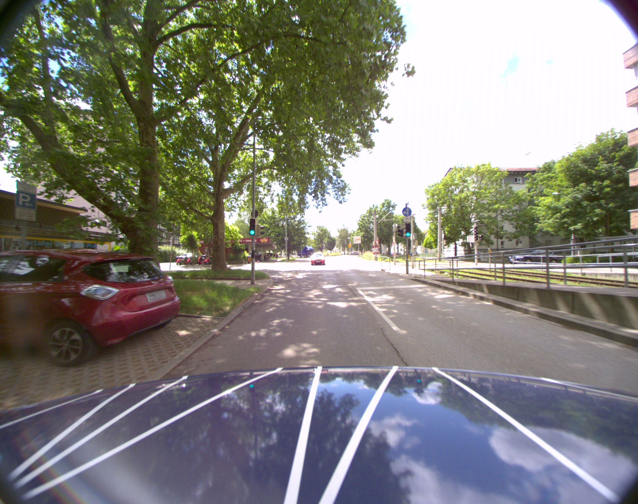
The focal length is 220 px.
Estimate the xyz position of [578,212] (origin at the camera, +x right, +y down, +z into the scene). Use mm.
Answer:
(21603, -3502, 18742)

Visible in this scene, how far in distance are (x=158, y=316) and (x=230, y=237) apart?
990 inches

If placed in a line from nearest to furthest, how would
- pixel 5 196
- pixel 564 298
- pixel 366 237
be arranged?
pixel 564 298, pixel 5 196, pixel 366 237

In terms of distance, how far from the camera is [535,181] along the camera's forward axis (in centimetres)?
3369

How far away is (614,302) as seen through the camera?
4.16m

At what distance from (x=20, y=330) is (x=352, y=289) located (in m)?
9.02

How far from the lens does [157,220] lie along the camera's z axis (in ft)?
21.6

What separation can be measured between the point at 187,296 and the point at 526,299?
8.95 m

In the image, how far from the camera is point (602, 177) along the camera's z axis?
17608mm

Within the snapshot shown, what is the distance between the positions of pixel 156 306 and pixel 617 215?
93.6 ft

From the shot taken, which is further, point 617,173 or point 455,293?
point 617,173

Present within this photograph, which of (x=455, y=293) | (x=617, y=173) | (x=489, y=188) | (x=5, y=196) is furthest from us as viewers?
(x=489, y=188)

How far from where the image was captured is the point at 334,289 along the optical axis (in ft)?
33.9

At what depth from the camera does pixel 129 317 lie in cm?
333

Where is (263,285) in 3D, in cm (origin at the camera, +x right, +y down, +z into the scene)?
(-293, 159, 1154)

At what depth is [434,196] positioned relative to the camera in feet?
107

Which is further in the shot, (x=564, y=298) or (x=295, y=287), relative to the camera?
(x=295, y=287)

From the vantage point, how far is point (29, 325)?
287 cm

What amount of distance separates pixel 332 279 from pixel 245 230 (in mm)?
64668

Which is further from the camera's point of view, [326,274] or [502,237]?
[502,237]

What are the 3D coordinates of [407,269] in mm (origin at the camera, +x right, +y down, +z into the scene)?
(6962, 1191, 17842)

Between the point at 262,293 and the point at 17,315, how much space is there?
6436mm

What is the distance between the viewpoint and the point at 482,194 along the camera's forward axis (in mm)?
28449
